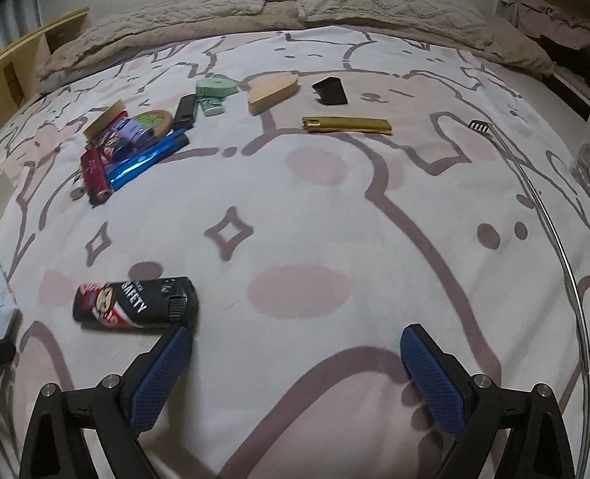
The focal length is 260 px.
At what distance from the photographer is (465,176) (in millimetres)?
172

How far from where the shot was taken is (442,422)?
5.9 cm

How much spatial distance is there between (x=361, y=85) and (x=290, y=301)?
11.37 inches

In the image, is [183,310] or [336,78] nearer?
[183,310]

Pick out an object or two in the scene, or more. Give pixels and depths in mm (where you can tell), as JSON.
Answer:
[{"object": "thin metal rod", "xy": [546, 216]}, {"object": "wooden block", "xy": [271, 91], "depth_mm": 234}, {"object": "black cap", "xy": [331, 91], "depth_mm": 232}, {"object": "bed", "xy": [336, 225], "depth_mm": 144}, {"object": "black lighter", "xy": [135, 302], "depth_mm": 105}, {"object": "gold lighter", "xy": [345, 126], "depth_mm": 203}]

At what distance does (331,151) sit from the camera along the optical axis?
0.186 meters

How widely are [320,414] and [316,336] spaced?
0.114 ft

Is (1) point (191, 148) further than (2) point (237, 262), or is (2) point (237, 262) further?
(1) point (191, 148)

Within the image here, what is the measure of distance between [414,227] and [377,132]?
0.107 metres

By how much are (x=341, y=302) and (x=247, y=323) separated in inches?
1.76

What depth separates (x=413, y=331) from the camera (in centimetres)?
9.5

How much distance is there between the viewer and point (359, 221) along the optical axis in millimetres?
145

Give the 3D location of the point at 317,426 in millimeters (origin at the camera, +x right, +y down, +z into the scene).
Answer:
(9, 75, 84)

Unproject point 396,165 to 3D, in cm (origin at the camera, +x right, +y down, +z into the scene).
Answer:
(7.5, -5.6, 17.7)

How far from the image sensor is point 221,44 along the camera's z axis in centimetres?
41.8

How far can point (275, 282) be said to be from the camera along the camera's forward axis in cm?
12.4

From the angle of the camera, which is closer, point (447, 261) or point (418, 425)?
point (418, 425)

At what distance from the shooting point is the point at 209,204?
0.511 feet
